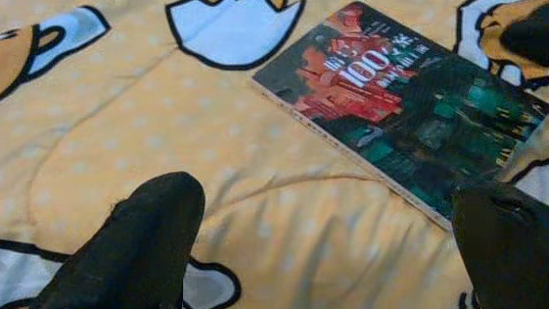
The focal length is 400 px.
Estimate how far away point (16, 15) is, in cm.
39.2
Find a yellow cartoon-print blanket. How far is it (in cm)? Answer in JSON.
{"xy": [126, 37], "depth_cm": 36.8}
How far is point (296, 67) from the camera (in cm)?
34.4
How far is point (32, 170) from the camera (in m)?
0.28
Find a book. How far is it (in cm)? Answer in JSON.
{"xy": [436, 126], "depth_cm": 30.7}
